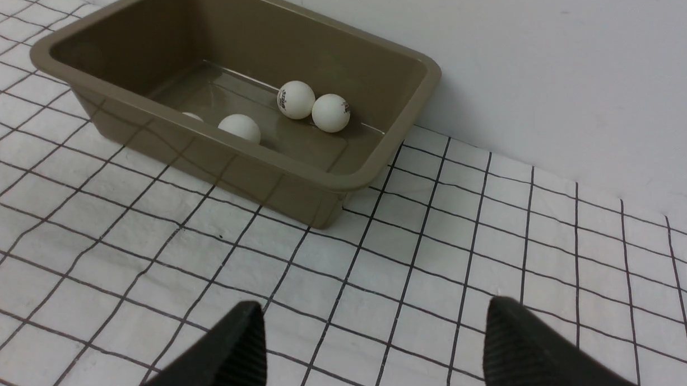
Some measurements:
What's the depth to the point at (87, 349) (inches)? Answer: The point at (87, 349) has a depth from the camera of 13.5 inches.
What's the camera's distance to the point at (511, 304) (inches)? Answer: The point at (511, 304) is at a depth of 4.3 inches.
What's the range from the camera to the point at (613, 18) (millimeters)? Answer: Relative to the camera, the point at (613, 18) sits at a depth of 443 millimeters.
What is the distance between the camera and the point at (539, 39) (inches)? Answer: The estimated depth of the point at (539, 39) from the camera is 18.8 inches.
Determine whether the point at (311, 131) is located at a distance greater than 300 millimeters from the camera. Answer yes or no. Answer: yes
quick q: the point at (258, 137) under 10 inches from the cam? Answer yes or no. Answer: no
